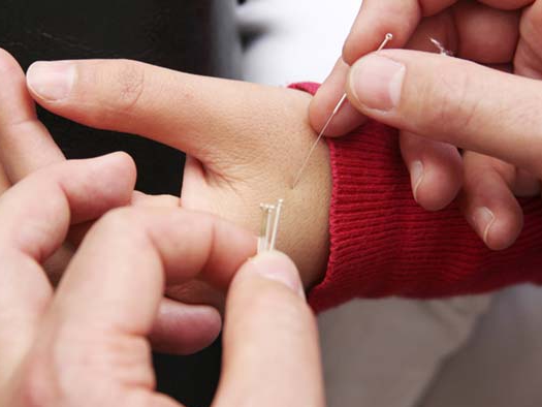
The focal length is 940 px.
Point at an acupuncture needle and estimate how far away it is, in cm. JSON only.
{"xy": [328, 122], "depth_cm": 32.7}
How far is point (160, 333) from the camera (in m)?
0.293
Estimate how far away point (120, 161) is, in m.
0.287
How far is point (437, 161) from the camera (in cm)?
32.7
